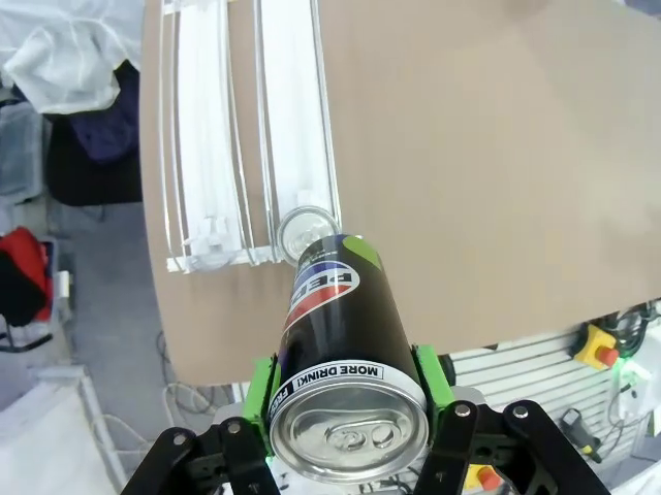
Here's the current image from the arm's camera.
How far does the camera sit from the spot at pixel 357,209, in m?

0.463 m.

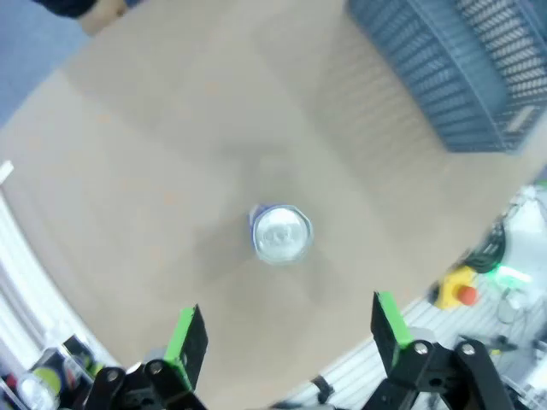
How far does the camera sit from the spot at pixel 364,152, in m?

0.395 m.

